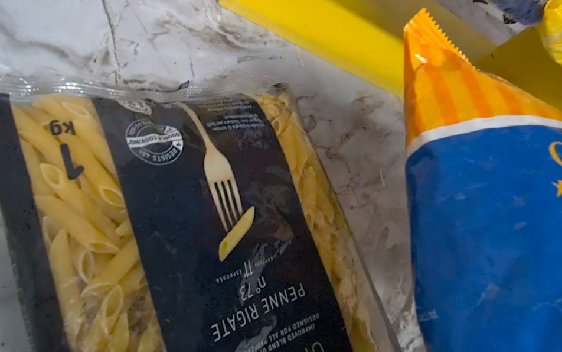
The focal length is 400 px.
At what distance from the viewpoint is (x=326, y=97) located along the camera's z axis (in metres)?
0.397

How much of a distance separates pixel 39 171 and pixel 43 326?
0.065 metres

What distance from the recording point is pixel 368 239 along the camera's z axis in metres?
0.358

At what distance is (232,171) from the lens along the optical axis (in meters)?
0.224

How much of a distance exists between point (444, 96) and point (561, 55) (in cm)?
24.8

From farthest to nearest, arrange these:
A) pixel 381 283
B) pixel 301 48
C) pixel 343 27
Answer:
pixel 343 27 → pixel 301 48 → pixel 381 283

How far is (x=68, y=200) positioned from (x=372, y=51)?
371 millimetres

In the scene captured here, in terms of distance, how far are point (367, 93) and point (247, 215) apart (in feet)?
0.872

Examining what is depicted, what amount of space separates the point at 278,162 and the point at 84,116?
4.53 inches

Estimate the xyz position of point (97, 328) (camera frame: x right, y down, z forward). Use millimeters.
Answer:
(-80, 62, 165)

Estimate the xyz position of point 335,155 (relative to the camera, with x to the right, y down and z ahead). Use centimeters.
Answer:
(4.8, -1.6, 37.3)

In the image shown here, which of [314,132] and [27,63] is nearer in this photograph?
[27,63]

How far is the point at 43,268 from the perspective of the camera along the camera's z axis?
0.544 feet

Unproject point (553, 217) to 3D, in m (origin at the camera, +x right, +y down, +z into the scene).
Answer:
(0.091, 0.013, 0.144)

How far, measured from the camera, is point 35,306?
165mm

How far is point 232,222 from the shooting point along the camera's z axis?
0.212 meters

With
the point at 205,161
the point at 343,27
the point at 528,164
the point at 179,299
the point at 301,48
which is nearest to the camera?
the point at 528,164

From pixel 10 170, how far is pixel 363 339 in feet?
0.696

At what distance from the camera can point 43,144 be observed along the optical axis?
180 mm

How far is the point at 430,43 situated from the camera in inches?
7.92

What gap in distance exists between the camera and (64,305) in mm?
164

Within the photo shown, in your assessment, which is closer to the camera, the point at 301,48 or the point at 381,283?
the point at 381,283

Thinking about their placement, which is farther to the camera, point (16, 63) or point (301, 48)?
point (301, 48)
